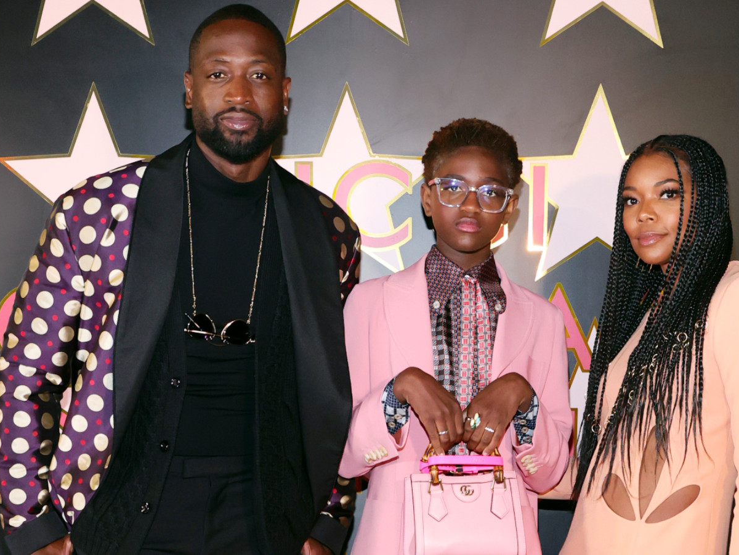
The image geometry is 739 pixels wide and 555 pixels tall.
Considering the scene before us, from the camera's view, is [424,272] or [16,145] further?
[16,145]

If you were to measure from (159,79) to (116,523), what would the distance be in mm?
1941

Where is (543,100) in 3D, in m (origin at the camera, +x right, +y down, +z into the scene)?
(0.77, -0.78, 2.98)

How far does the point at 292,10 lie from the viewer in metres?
3.08

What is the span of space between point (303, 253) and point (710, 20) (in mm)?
2112

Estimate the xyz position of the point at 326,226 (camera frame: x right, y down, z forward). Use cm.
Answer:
(-15, -18, 248)

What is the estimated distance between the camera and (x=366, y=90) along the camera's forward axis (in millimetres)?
3049

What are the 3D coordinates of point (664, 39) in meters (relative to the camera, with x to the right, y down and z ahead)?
(1.31, -1.05, 2.93)

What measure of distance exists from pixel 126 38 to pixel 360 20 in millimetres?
1048

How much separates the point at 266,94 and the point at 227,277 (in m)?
0.61

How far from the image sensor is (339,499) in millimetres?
2395

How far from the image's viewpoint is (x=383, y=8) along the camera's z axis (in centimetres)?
304

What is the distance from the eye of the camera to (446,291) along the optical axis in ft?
7.56

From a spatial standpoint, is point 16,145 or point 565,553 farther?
point 16,145

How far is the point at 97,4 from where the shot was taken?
313cm

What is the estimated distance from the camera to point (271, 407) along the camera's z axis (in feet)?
7.17

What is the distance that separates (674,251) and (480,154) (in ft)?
2.29

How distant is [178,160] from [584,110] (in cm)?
175

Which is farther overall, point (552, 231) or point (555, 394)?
point (552, 231)

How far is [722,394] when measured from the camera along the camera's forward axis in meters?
1.86

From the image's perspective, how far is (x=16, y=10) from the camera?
314cm
